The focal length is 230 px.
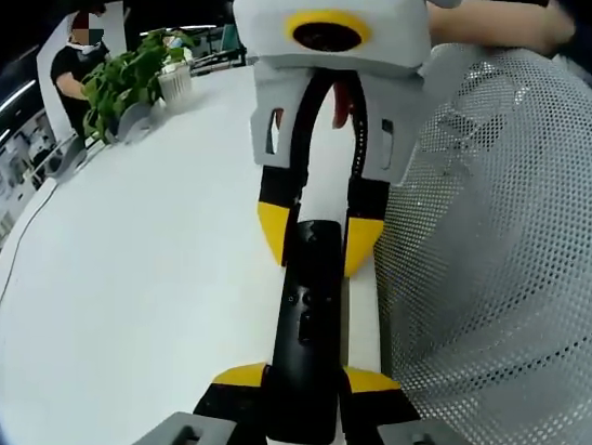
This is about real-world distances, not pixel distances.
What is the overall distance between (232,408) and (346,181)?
223mm

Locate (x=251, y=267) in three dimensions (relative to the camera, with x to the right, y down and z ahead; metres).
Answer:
(-0.034, 0.034, 0.169)

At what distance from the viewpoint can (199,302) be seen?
5.88 inches

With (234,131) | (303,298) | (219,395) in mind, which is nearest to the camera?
(219,395)

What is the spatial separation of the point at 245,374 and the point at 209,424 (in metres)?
0.039

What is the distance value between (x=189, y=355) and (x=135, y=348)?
0.051m

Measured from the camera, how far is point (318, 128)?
33.8 cm

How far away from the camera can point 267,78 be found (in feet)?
0.352

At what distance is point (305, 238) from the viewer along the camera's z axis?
0.553ft

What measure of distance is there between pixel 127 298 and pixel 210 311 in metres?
0.087

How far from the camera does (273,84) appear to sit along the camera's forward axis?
10.9cm

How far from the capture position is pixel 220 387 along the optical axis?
0.069 meters

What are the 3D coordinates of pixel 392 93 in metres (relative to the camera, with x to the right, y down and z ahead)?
(0.046, -0.066, 0.094)

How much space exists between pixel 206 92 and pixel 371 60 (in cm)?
76.6

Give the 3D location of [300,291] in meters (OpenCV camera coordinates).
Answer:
(0.003, 0.044, 0.141)

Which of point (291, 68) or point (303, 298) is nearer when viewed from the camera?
point (291, 68)

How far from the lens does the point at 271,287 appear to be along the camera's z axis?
0.513ft

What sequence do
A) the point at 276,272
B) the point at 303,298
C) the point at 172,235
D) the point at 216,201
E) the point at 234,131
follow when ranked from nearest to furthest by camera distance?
the point at 303,298 → the point at 276,272 → the point at 172,235 → the point at 216,201 → the point at 234,131

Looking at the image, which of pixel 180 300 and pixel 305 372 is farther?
pixel 180 300

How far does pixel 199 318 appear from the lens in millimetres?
140

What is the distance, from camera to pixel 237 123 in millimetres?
373

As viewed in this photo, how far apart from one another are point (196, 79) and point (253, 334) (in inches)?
52.45

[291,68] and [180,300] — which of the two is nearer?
[291,68]
